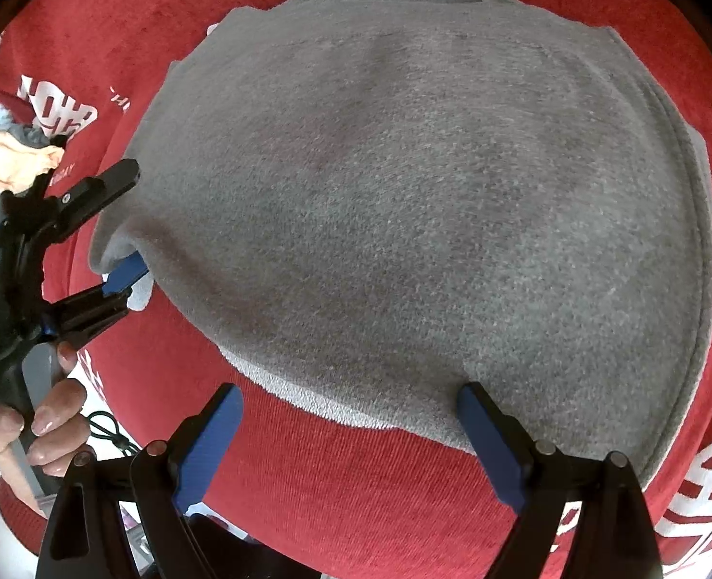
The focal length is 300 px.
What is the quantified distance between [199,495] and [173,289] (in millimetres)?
118

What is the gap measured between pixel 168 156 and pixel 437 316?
0.713 feet

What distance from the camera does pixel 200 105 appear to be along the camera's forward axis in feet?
0.55

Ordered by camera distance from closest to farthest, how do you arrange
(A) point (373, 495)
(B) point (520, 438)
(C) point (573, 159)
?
(B) point (520, 438) < (C) point (573, 159) < (A) point (373, 495)

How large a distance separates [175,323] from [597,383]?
0.25m

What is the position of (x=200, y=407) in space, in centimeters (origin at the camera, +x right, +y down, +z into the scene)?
(-10.8, 8.1, 17.2)

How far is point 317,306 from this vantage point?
132mm

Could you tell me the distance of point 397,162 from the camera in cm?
11.8

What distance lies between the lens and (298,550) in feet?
0.51

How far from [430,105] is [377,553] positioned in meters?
0.25

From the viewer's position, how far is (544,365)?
98 mm

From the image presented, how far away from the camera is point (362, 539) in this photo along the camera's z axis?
5.32 inches

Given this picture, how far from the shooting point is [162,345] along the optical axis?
0.19 metres

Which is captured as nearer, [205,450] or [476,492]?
[205,450]

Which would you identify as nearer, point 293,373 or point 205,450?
point 205,450

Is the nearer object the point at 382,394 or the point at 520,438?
the point at 520,438

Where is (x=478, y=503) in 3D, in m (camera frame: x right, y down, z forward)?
(0.064, 0.108, 0.113)

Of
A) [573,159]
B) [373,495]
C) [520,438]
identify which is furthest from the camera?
[373,495]

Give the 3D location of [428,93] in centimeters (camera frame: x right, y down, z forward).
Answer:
(3.4, -9.0, 11.1)

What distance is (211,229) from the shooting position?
0.15m

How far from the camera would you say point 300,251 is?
0.14 meters

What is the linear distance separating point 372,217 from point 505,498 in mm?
116

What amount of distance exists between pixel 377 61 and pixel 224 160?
10.6 cm
